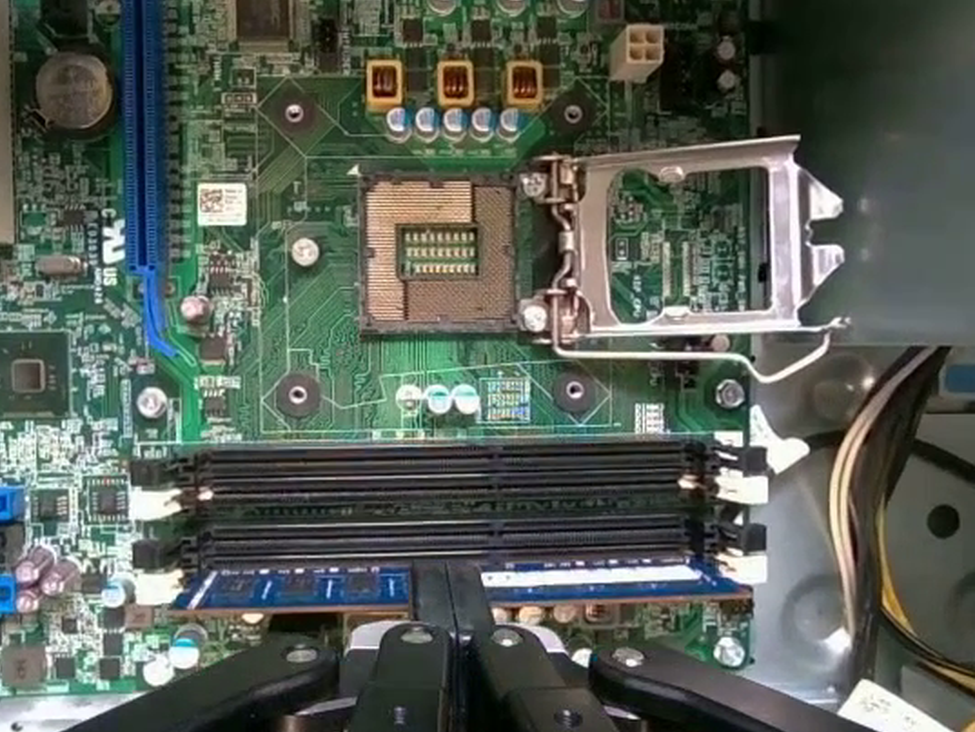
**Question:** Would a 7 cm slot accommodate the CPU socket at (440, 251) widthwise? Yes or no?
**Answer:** yes

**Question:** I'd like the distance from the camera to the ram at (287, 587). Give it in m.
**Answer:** 0.179 m

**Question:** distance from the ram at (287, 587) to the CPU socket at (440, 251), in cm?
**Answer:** 9.6 cm

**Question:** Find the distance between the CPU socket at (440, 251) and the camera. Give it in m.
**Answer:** 0.194 m

